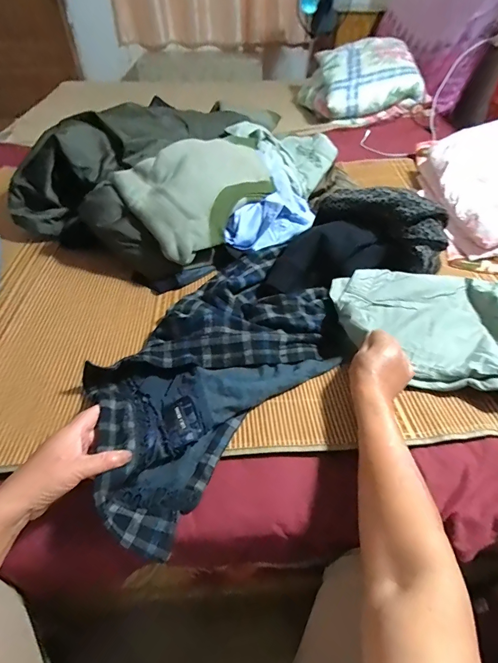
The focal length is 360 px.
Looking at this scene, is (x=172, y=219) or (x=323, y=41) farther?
(x=323, y=41)

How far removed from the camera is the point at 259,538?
0.441 metres

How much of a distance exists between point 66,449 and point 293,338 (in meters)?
0.358

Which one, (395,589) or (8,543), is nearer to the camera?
(395,589)

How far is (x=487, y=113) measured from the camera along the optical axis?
125.9cm

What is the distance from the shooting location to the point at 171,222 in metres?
0.689

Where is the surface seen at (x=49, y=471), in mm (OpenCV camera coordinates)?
(-205, 144, 368)

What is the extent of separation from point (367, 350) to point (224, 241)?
14.55 inches

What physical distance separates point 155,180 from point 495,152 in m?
0.842

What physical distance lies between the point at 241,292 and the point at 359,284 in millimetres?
221

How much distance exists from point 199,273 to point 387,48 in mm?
1304

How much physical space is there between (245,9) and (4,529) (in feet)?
9.210

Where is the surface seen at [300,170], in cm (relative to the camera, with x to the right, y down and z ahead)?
(13.5, -42.5, 94.6)

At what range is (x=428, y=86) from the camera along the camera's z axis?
1410 millimetres

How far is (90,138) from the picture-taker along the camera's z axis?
2.536 feet

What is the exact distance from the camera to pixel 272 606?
0.645 meters

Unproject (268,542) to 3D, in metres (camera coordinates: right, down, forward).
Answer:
(0.025, 0.265, 0.450)

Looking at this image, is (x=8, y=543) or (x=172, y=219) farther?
(x=172, y=219)

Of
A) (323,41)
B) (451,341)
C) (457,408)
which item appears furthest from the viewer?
(323,41)

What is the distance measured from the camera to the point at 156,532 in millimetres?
421

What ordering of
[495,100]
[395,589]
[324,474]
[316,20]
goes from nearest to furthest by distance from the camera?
1. [395,589]
2. [324,474]
3. [495,100]
4. [316,20]

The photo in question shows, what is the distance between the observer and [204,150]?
73.7 centimetres

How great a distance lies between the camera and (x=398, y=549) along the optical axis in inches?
12.46
